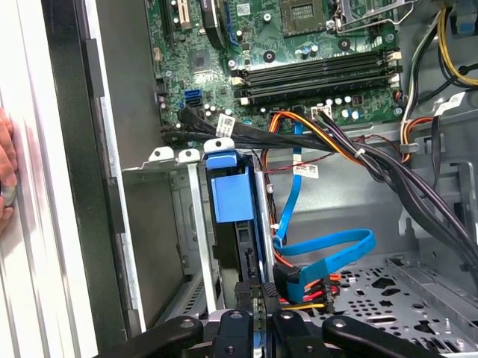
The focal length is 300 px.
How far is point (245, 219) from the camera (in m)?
0.17
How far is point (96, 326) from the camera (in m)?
0.16
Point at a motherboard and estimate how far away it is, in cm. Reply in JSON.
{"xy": [248, 60], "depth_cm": 30.3}
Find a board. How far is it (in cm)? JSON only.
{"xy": [190, 65], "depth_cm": 30.9}
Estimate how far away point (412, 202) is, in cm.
20.2
